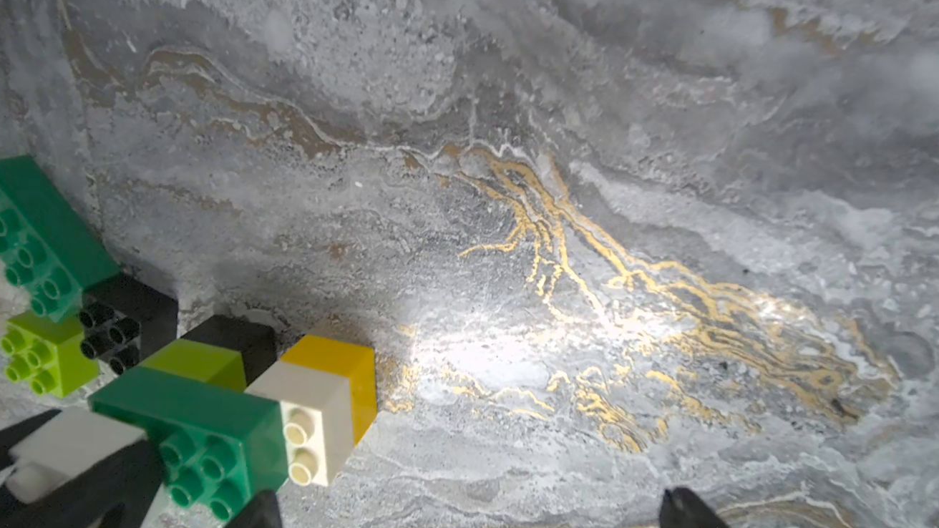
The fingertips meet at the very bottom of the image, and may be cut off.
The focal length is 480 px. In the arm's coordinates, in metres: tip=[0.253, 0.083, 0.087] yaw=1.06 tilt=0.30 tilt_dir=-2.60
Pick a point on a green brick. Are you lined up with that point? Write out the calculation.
Green brick: pixel (214, 428)
Where the gripper would land: (541, 325)
Gap right in the picture ≈ -0.094 m
Gap up in the picture ≈ -0.021 m
Picture right, in the arm's axes = (cos(yaw), sin(yaw)) = (cos(1.06), sin(1.06)) = (0.489, 0.872)
Picture up, in the arm's axes = (-sin(yaw), cos(yaw)) = (-0.872, 0.489)
Move = gap right × picture right + gap up × picture up = -0.094 × (0.489, 0.872) + (-0.021) × (-0.872, 0.489) = (-0.028, -0.092) m
Goal = tip + move = (0.253, 0.083) + (-0.028, -0.092) = (0.225, -0.009) m
Length of the move = √((-0.028)² + (-0.092)²) = 0.096 m
Lined up (within 0.02 m)? 0.096 ≥ 0.02, so no
